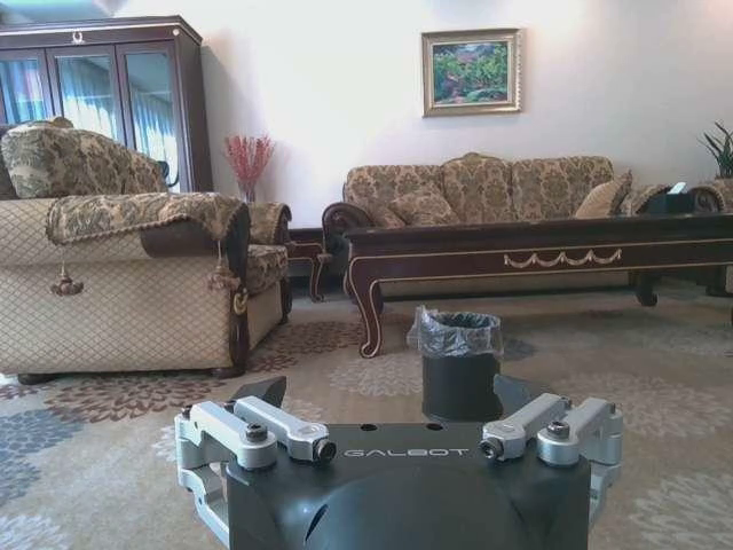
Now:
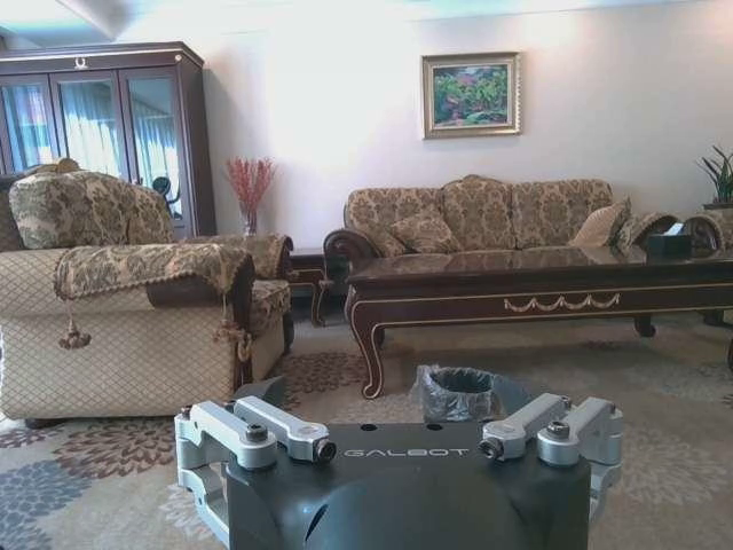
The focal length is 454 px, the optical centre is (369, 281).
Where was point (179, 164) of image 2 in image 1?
[177, 141]
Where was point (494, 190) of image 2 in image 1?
[494, 167]
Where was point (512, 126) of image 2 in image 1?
[512, 104]
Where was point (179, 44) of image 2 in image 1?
[176, 18]
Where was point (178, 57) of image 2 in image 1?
[175, 32]
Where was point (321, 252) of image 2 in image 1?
[319, 226]
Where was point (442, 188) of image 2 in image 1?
[442, 165]
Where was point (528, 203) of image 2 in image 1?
[528, 180]
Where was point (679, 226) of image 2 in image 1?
[682, 185]
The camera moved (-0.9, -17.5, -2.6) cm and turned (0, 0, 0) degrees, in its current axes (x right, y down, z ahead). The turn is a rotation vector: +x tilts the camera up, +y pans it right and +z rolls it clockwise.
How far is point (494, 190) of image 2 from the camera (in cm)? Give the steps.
Same point in image 1: (494, 167)
Lens distortion: small
With the camera's turn undone = (494, 167) rotated by (0, 0, 0) degrees = (494, 167)
Disparity in y = 167 - 190 = -23 px
Pixels from centre = 167 - 281 = -114 px
Depth = (focal length * move down - pixels from centre * move ahead) / disparity = (454 * (-17.5) - (-114) * (-2.6)) / (-23) = (-7945 - 296.4) / (-23) = -8241.4 / (-23) = 358.3 cm
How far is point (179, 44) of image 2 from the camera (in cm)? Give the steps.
Same point in image 1: (176, 18)
Lens distortion: small
With the camera's turn undone = (176, 18) rotated by (0, 0, 0) degrees = (176, 18)
Disparity in y = 18 - 44 = -26 px
Pixels from centre = 18 - 281 = -263 px
Depth = (focal length * move down - pixels from centre * move ahead) / disparity = (454 * (-17.5) - (-263) * (-2.6)) / (-26) = (-7945 - 683.8) / (-26) = -8628.8 / (-26) = 331.9 cm
